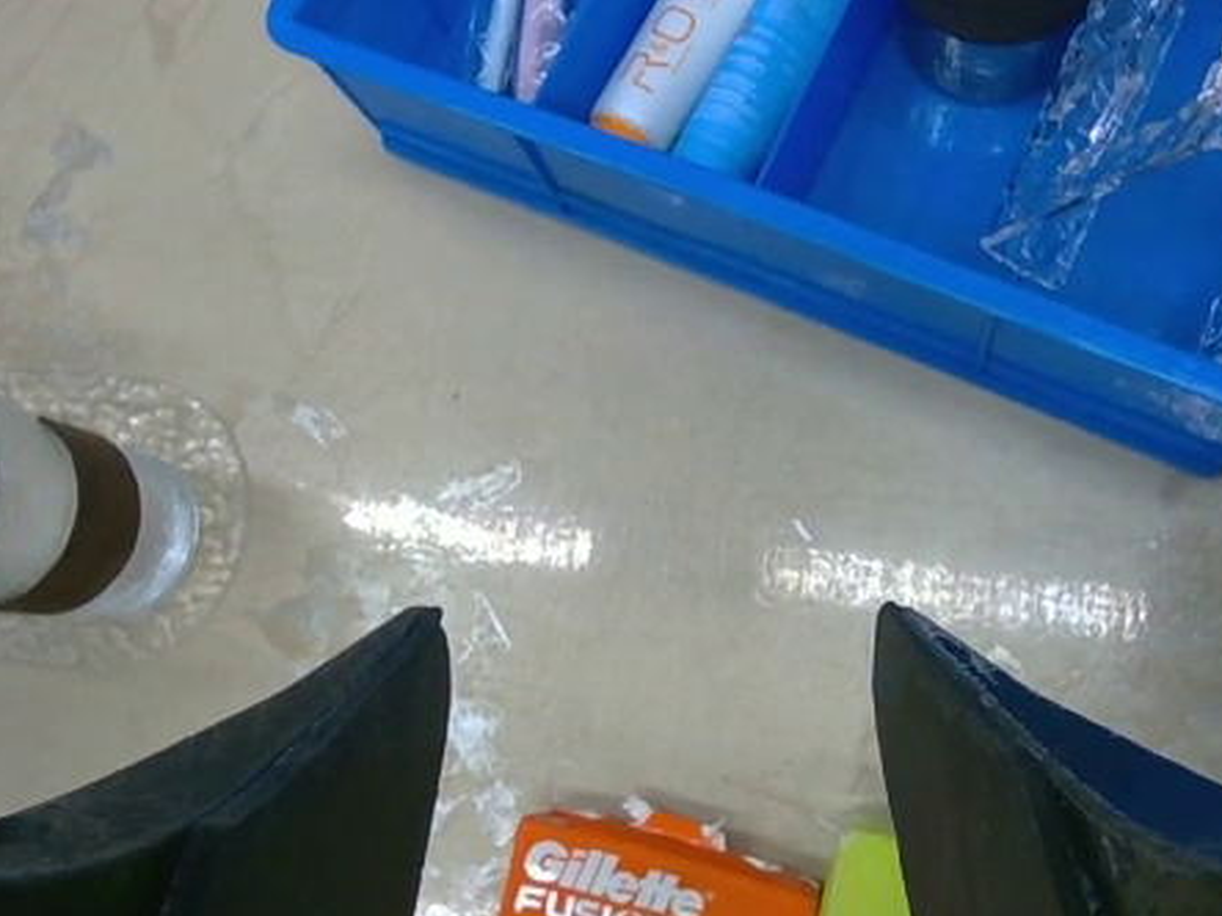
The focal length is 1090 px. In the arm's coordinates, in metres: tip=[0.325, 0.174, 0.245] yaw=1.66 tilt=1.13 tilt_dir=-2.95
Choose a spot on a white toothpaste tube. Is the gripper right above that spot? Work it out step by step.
White toothpaste tube: at (696, 15)
Spot straight below the gripper: (803, 713)
Offset right in the picture: about -0.027 m
Offset up in the picture: about 0.241 m
Picture right, in the arm's axes = (cos(yaw), sin(yaw)) = (cos(1.66), sin(1.66)) = (-0.089, 0.996)
Picture up, in the arm's axes = (-sin(yaw), cos(yaw)) = (-0.996, -0.089)
Move = offset right * picture right + offset up * picture up = -0.027 * (-0.089, 0.996) + 0.241 * (-0.996, -0.089) = (-0.238, -0.048) m
Goal = tip + move = (0.325, 0.174) + (-0.238, -0.048) = (0.087, 0.126) m
Distance to move = sqrt((-0.238)^2 + (-0.048)^2) = 0.243 m
Lined up (within 0.02 m)? 0.243 >= 0.02, so no
